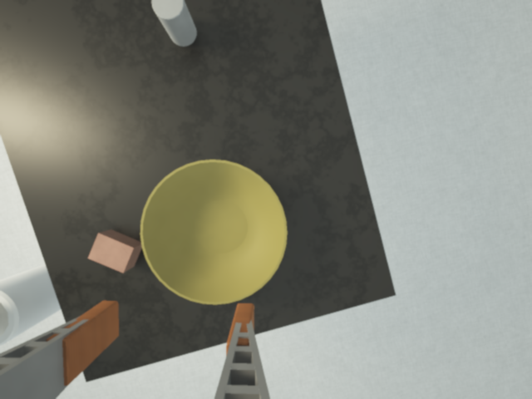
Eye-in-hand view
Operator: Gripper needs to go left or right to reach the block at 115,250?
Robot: left
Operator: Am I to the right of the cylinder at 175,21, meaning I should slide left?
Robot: Yes
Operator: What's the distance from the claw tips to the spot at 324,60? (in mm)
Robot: 361
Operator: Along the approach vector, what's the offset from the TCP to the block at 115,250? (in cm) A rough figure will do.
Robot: 18
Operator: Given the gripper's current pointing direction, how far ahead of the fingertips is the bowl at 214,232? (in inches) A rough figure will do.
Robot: 8
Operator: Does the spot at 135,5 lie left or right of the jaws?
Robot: left
